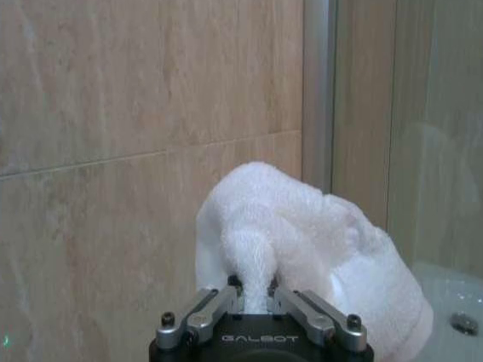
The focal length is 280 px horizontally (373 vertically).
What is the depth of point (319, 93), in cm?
43.3
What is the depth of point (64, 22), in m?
0.214
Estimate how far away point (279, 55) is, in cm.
38.8
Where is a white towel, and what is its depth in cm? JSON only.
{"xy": [266, 226], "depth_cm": 19.7}
